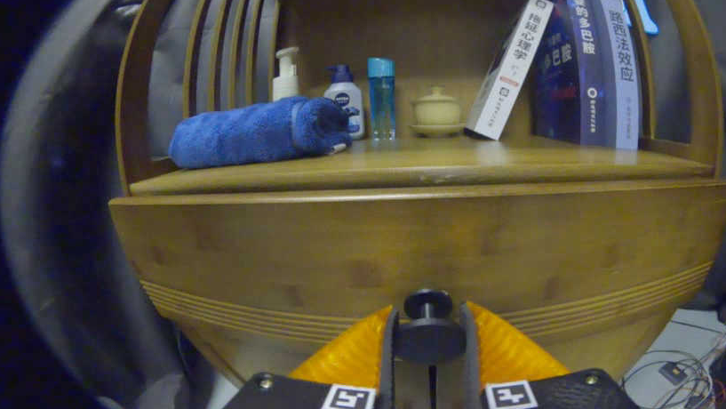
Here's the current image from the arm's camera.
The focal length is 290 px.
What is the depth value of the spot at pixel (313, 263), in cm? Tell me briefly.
Approximately 17 centimeters.
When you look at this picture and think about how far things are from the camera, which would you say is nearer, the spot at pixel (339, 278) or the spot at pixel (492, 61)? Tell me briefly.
Looks like the spot at pixel (339, 278).
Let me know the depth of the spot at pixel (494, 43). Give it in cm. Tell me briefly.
Depth: 41 centimeters.
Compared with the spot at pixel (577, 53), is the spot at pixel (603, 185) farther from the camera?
No.
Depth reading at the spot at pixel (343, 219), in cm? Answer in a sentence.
The camera is 16 centimeters from the spot at pixel (343, 219).
